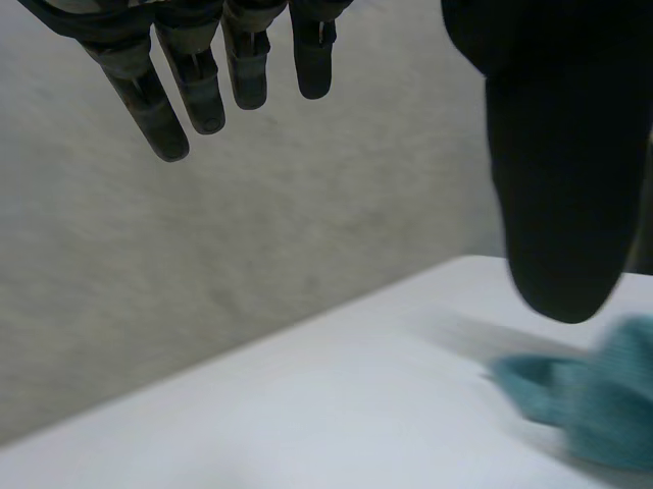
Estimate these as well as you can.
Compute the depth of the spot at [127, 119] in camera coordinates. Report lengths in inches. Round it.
Approximately 25 in.
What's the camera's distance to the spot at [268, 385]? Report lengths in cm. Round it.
Approximately 57 cm.
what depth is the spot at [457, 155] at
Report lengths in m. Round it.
Approximately 1.01 m.
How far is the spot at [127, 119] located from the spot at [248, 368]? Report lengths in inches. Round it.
Approximately 17 in.
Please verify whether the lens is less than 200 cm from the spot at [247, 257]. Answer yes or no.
Yes.
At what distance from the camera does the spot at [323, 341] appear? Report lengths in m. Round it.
Approximately 0.68 m.
